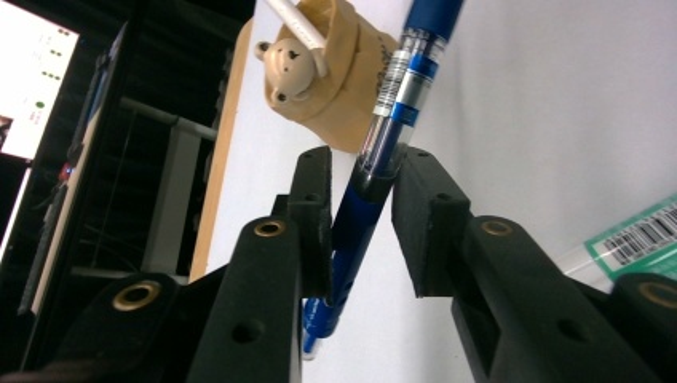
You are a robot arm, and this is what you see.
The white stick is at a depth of 21.5 cm.
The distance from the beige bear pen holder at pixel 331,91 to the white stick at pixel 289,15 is 6.4 cm.
